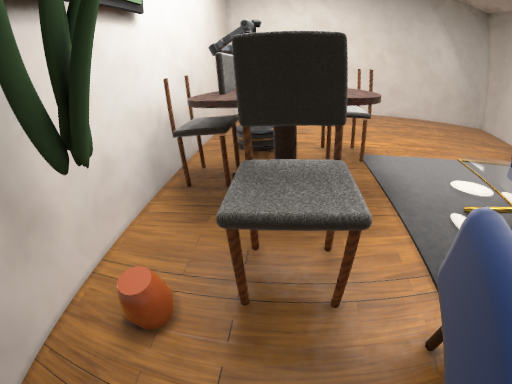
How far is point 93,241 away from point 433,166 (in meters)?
3.065

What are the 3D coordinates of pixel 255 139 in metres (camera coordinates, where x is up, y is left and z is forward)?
(0.556, 0.005, 2.436)

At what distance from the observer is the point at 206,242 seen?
4.385ft

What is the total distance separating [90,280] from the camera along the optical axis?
105.1 centimetres

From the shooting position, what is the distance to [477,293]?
27.9 cm

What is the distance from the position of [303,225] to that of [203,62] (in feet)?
9.837

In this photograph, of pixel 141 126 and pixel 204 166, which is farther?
pixel 204 166

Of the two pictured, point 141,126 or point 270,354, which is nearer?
point 270,354

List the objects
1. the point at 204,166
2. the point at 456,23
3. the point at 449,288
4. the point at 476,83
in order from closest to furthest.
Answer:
the point at 449,288 → the point at 204,166 → the point at 456,23 → the point at 476,83

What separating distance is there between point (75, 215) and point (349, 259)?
135.3cm

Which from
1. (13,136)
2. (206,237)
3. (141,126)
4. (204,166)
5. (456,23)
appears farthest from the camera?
(456,23)

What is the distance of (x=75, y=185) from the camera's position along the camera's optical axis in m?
1.025

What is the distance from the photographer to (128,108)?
145.9 centimetres

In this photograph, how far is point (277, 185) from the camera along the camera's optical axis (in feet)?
2.674

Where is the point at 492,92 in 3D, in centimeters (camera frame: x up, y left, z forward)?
(239.8, -570.1, 317.4)

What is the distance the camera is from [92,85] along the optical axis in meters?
1.069

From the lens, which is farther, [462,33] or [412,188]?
[462,33]

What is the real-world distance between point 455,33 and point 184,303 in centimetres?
654.5

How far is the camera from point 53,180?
86.8 centimetres

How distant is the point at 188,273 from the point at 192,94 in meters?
2.192

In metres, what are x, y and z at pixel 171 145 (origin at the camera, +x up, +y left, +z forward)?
(0.455, 0.828, 2.160)

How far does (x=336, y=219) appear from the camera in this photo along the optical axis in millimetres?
636

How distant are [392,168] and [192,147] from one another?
2.204 meters
